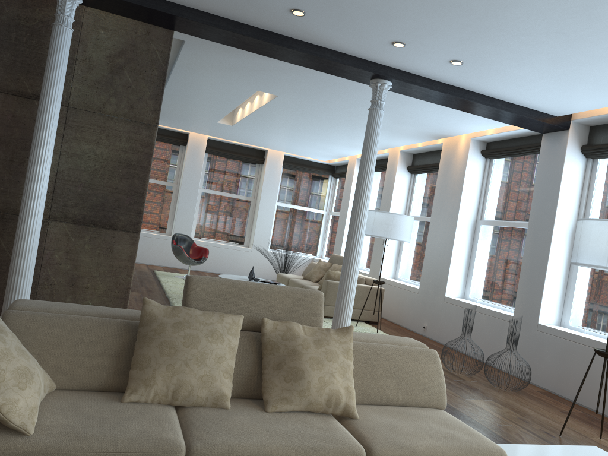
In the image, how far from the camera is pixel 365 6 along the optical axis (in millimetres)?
3932

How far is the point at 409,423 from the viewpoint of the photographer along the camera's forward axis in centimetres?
268

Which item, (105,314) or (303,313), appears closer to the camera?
(105,314)

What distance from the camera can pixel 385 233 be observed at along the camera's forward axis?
7342 millimetres

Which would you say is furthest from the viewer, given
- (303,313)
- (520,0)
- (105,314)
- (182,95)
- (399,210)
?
(399,210)

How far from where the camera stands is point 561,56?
13.9 feet

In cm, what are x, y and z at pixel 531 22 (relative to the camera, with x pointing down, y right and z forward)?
(-146, 162, 375)

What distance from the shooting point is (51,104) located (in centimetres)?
430

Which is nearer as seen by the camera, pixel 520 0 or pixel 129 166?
pixel 520 0

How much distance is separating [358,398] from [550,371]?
374cm

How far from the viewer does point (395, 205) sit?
960cm

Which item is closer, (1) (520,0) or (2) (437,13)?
(1) (520,0)

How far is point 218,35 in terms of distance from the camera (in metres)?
4.78

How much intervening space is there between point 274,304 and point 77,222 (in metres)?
2.64

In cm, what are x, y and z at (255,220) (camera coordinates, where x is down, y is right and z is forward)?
(-17, -113, 1230)

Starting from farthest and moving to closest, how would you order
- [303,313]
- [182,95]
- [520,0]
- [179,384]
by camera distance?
[182,95]
[520,0]
[303,313]
[179,384]

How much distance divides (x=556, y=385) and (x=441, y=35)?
382 centimetres

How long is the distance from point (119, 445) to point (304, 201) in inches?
438

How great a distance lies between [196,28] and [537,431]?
14.6ft

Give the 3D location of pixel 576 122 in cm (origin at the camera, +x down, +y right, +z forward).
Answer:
(-120, 309, 597)

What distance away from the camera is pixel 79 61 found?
4.63 metres

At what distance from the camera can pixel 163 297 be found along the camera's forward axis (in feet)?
24.8

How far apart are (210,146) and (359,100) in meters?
6.14
